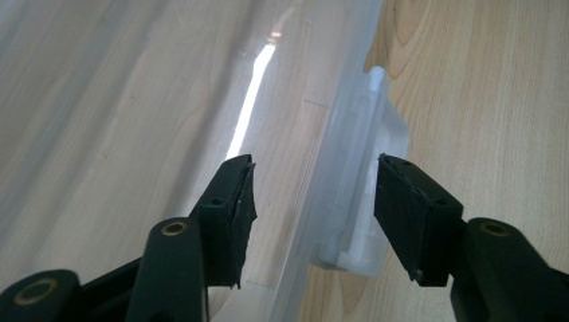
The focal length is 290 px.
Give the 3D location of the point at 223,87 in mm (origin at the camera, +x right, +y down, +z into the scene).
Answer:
(-42, -50, 199)

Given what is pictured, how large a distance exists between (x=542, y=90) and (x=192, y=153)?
0.244m

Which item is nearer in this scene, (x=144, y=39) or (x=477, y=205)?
(x=477, y=205)

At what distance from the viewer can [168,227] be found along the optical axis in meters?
0.068

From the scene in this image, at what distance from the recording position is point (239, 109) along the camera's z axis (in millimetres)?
196

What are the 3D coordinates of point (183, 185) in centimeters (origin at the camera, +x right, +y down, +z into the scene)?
(-6.4, 1.5, 18.3)

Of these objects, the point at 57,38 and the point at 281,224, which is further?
the point at 57,38

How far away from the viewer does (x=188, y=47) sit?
20.7cm

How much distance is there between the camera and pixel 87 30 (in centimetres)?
21.0

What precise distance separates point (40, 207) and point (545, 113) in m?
0.335

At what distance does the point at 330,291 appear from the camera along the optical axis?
6.64 inches

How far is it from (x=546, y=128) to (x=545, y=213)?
5.9 cm

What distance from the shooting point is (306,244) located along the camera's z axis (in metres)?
0.175

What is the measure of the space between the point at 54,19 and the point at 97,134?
100mm

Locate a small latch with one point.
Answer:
(363,201)

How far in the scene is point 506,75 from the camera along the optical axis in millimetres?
204

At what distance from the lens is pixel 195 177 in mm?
184

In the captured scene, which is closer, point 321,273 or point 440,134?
point 321,273
